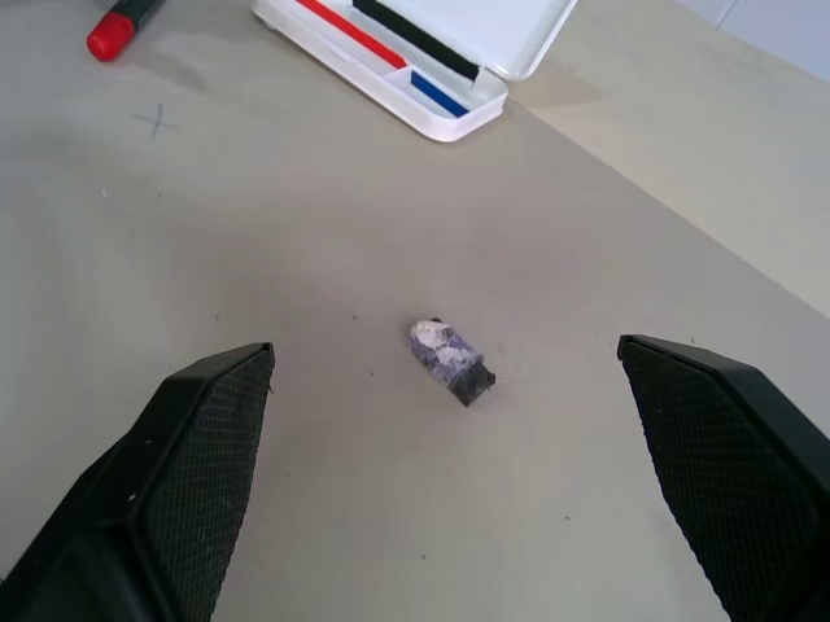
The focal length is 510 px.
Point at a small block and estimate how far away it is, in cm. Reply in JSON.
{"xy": [450, 359], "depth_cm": 22.4}
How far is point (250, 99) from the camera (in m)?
0.31
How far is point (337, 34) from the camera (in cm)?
36.7
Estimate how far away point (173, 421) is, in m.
0.07
